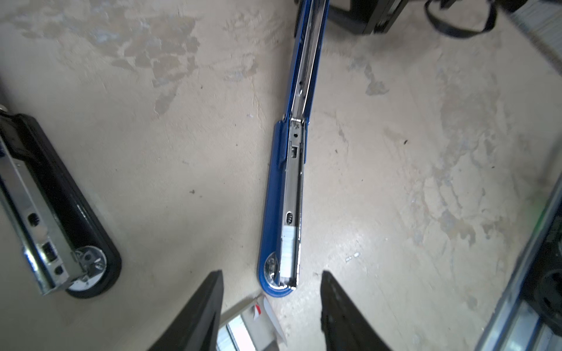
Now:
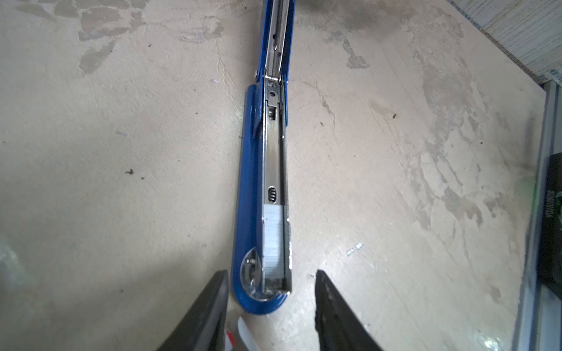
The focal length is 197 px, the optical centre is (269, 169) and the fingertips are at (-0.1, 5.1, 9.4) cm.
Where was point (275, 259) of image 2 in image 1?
[288, 264]
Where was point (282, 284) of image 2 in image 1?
[292, 281]
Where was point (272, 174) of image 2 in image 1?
[291, 202]
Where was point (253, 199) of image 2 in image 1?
[275, 218]
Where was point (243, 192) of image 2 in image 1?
[268, 209]
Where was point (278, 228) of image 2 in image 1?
[292, 243]
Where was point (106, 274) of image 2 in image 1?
[181, 261]
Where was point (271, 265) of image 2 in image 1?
[285, 268]
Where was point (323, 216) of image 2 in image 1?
[329, 230]
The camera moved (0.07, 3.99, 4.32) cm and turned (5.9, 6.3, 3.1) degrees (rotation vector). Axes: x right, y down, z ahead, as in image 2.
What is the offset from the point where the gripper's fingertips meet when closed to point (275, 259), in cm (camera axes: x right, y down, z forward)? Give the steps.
Match in image 1: (288, 264)
Lens distortion: small, but non-square pixels can throw off triangulation
Depth by eye ≈ 10.5 cm
Right of the camera ≈ 0.3 cm
Down from the camera ≈ 4.5 cm
From the fingertips = (right, down, depth) − fingertips = (0.3, 4.5, 10.5) − (-0.1, 5.1, 9.4) = (0.4, -0.6, 1.1) cm
Between the fingers? maybe
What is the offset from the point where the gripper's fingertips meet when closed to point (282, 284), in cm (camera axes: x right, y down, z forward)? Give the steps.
Match in image 1: (292, 281)
Lens distortion: small, but non-square pixels can throw off triangulation
Depth by eye ≈ 10.1 cm
Right of the camera ≈ 0.7 cm
Down from the camera ≈ 5.5 cm
From the fingertips = (right, down, depth) − fingertips = (0.7, 5.5, 10.1) − (-0.1, 5.1, 9.4) = (0.8, 0.4, 0.7) cm
Between the fingers? yes
